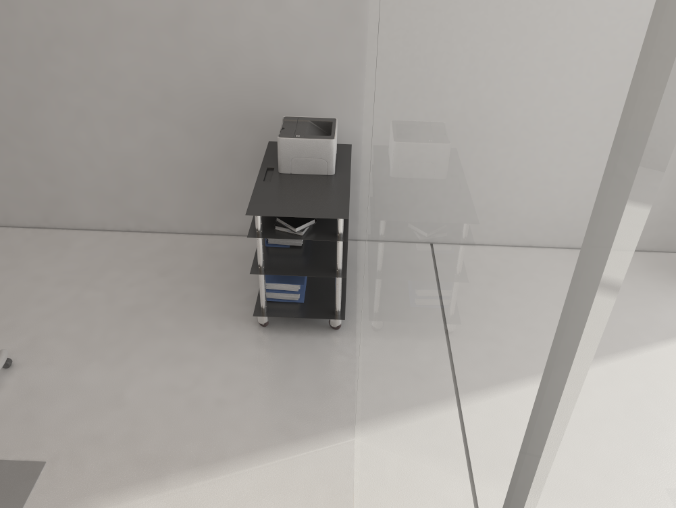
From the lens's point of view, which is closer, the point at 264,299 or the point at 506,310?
the point at 506,310

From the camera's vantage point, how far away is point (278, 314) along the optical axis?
370 cm

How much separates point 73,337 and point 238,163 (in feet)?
5.27

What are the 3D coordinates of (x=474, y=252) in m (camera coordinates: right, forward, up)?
(0.08, 0.34, 0.00)

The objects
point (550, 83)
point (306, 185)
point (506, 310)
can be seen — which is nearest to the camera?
point (550, 83)

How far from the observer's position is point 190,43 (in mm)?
3852

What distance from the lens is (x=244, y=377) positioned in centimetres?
344

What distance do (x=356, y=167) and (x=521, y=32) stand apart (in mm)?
4081

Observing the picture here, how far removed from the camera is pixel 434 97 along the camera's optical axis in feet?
1.75

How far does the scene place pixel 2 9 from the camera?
149 inches

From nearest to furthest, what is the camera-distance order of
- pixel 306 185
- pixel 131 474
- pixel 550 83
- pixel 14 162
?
pixel 550 83
pixel 131 474
pixel 306 185
pixel 14 162

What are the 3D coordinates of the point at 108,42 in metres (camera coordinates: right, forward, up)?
(-1.48, 3.87, 1.36)

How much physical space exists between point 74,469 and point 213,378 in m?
0.84

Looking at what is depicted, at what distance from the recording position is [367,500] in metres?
1.46

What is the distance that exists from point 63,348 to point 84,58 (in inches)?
73.7

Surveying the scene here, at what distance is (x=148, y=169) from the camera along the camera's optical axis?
438 centimetres

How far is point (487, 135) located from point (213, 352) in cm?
345

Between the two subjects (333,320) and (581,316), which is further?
(333,320)

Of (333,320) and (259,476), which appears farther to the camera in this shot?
(333,320)

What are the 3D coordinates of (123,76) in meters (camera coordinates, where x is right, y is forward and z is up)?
(-1.43, 3.99, 1.18)

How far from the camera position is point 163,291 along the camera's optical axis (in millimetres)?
4081

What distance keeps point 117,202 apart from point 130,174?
0.92 ft

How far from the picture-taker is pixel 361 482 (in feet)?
6.22
